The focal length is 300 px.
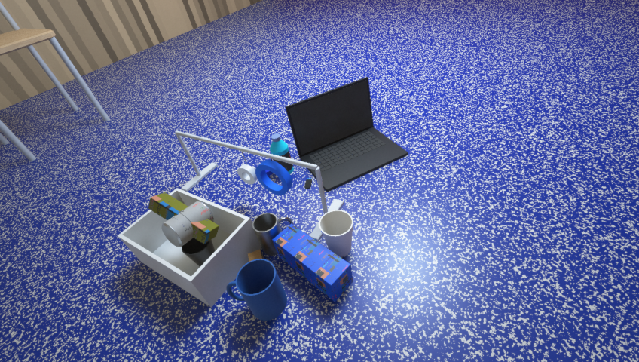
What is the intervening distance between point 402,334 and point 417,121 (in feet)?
2.744

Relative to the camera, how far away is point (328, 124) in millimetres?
1120

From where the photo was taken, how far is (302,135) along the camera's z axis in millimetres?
1096

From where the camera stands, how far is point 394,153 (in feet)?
3.506

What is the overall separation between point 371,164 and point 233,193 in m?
0.483

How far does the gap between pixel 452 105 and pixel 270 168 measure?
86.7 cm

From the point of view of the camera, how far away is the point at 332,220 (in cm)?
79.7

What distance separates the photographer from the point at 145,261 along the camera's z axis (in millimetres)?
827

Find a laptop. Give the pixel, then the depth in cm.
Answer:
(340, 134), 116.4 cm

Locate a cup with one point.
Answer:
[336, 227]

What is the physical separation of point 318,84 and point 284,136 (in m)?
0.493

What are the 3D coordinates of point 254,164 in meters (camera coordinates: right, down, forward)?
(-0.249, -0.065, 1.166)

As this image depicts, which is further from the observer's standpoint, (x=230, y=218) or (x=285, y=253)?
(x=230, y=218)

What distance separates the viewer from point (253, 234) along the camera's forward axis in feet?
2.663

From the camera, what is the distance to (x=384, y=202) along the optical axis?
3.010ft

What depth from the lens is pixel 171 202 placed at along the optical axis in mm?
814

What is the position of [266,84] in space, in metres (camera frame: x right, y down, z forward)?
(-0.302, -0.551, 1.735)

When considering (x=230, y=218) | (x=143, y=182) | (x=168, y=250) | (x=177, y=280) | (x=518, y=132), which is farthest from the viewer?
(x=143, y=182)

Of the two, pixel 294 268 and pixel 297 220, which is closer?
pixel 294 268
